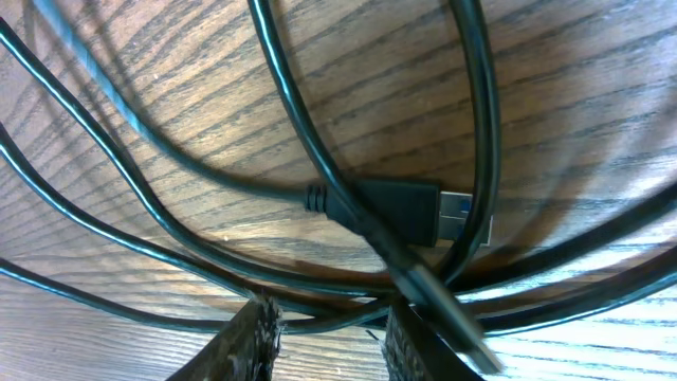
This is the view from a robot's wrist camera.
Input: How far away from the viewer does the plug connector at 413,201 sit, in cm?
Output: Along the camera's viewing axis, the plug connector at 413,201 is 8.8cm out.
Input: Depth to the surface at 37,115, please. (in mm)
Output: In this image, the depth of the surface at 37,115 is roughly 139mm.
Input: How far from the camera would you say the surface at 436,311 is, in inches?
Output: In this image, the depth of the surface at 436,311 is roughly 3.3in.
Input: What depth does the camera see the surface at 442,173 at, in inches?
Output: The estimated depth of the surface at 442,173 from the camera is 3.4in.
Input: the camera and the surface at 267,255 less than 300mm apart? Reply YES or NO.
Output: YES
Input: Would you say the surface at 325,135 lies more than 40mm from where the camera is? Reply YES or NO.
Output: YES
